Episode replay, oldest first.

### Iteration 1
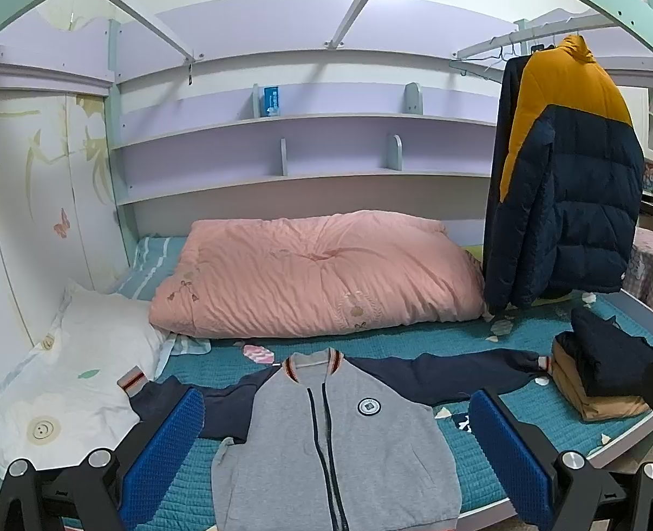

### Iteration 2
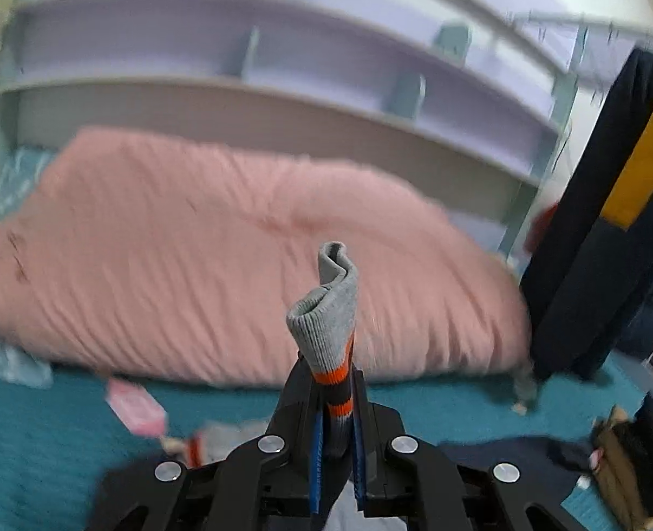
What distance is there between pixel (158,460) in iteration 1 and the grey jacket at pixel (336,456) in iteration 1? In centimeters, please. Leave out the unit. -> 57.1
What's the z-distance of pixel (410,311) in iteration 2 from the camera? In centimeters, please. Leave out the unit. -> 42.1
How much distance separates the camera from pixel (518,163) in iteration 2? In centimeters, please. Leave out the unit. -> 107.9
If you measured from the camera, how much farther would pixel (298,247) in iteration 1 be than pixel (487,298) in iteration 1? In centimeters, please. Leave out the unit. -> 18.6
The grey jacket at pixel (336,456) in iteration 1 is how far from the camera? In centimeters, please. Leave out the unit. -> 55.6
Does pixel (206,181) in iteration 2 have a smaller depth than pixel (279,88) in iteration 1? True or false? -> True
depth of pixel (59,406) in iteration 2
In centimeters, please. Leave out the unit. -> 31.3
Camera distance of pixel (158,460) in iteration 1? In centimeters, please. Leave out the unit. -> 7.6
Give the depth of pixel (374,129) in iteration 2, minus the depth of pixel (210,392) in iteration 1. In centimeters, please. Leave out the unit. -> 14.2
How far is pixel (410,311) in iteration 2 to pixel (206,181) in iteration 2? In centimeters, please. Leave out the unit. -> 36.6
